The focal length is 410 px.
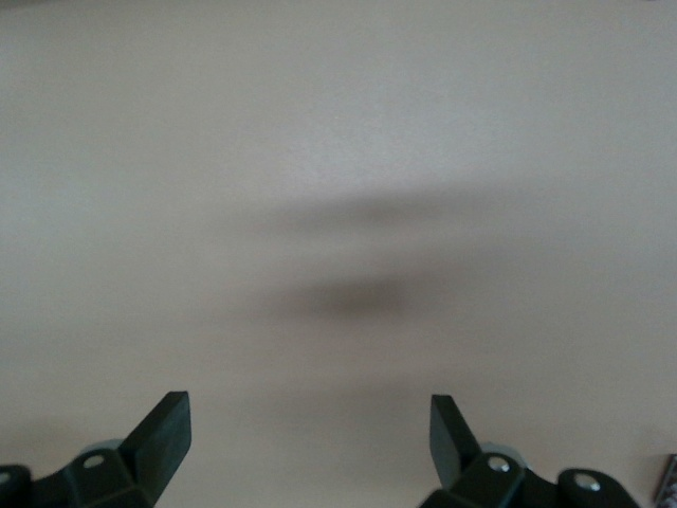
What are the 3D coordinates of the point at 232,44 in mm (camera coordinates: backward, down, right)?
(-368, -191, -99)

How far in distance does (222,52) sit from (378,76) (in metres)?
0.143

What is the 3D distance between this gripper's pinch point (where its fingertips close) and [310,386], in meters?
0.272

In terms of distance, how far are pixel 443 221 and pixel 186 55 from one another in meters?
0.282

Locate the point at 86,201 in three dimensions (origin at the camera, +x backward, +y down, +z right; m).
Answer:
(-0.409, -0.054, -0.257)

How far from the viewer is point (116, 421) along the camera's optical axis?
45.4 centimetres

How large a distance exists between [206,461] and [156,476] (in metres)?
0.382

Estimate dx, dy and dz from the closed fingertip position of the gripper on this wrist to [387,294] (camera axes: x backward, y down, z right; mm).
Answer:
(-235, -22, 56)

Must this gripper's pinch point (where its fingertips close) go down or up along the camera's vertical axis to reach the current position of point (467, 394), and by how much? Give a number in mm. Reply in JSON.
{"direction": "down", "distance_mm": 80}

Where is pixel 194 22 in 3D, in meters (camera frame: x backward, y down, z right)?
(-0.367, -0.211, -0.133)

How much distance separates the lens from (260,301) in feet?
1.350

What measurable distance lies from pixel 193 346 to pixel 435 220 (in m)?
0.278

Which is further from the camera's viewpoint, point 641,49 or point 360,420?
point 360,420

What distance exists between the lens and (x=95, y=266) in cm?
42.1

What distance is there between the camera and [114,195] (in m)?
0.405

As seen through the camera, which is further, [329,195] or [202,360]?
[202,360]

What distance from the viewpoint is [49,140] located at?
1.313 ft

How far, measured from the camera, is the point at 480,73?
1.162 feet

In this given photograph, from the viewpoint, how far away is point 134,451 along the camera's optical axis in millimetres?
113

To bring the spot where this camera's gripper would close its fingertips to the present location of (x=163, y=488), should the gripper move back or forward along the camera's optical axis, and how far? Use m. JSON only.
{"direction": "back", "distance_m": 0.036}

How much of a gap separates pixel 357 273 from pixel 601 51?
0.285 m

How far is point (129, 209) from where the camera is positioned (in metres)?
0.406

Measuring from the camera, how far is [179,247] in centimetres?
40.9

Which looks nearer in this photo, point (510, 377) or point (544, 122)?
point (544, 122)

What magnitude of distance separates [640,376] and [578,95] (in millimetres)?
272
